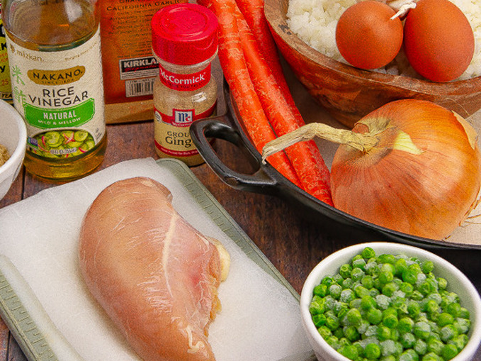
(1) Can you measure the ground ginger bottle located at (182, 77) to the red spice cap located at (184, 33)?
Solution: That's roughly 3.2cm.
(2) In this picture, how far from the camera is the carrot located at (285, 121)?
Solution: Its depth is about 73.3cm.
(3) The red spice cap located at (184, 33) less wide than 7cm? Answer yes or no.
Solution: Yes.
(4) Is the yellow onion located at (404, 167) small enough across to fit a 6cm opening? Answer yes or no.
Solution: No.
(5) Work out how long the ground ginger bottle located at (182, 77) is.
Solution: It comes to about 10.0cm.
